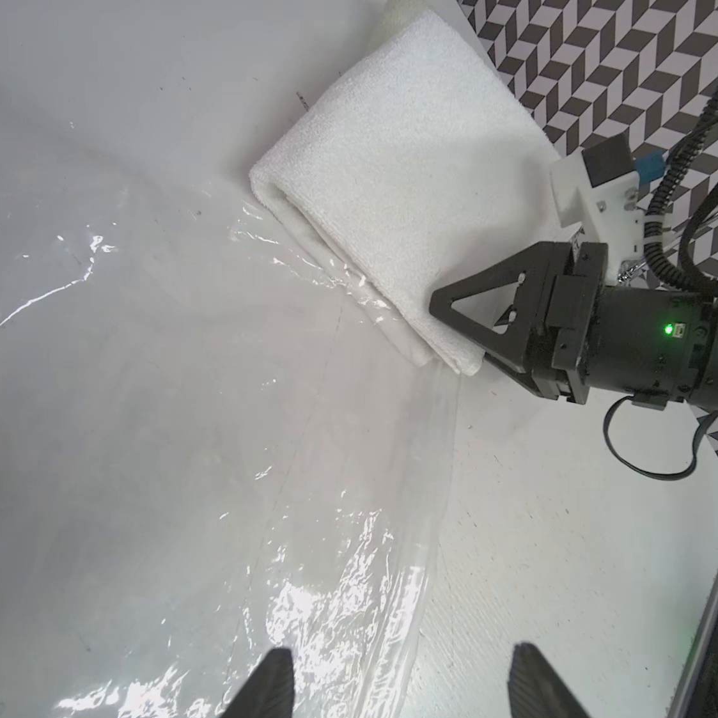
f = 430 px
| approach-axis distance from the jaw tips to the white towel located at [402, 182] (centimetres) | 27.0 |
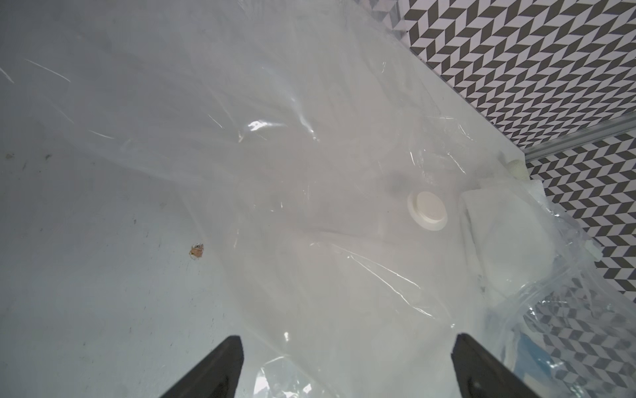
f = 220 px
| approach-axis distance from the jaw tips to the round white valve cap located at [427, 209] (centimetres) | 27.3 |
